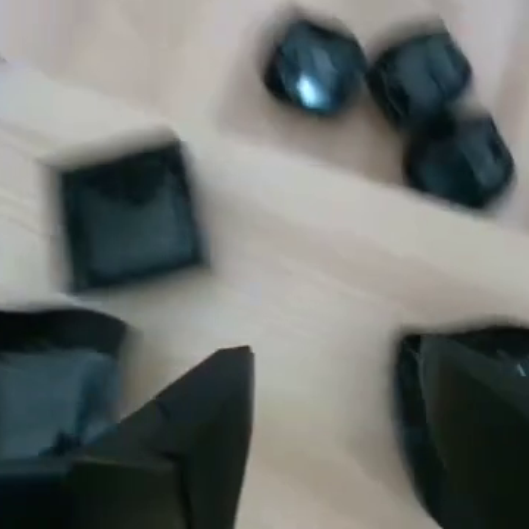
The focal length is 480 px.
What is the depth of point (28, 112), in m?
0.255
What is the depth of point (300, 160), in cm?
25.1
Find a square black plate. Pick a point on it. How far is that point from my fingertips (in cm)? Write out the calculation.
Where the fingertips would meet: pixel (332, 352), depth ≈ 11.0 cm
Square black plate: pixel (130, 219), depth ≈ 21.9 cm
Ahead = object depth − fingertip depth = 21.9 − 11.0 = 10.9 cm
Right of the fingertips ≈ -8.3 cm
Down from the fingertips ≈ -4.2 cm
Straight-line distance = √(ahead² + right² + down²) = √(10.9² + (-8.3)² + (-4.2)²) = 14.3 cm
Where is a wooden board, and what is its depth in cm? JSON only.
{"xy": [348, 262], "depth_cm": 23.9}
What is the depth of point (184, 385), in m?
0.080
